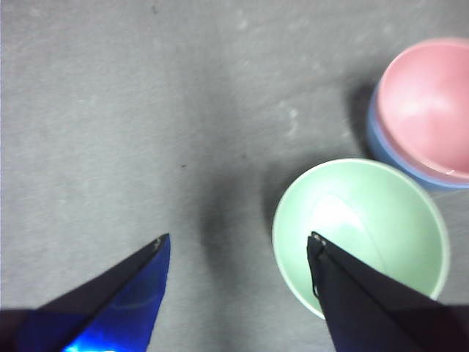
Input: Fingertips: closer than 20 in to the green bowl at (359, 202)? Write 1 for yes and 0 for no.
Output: 1
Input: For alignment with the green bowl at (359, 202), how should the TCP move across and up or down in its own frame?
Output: right by 5.0 in, then down by 3.1 in
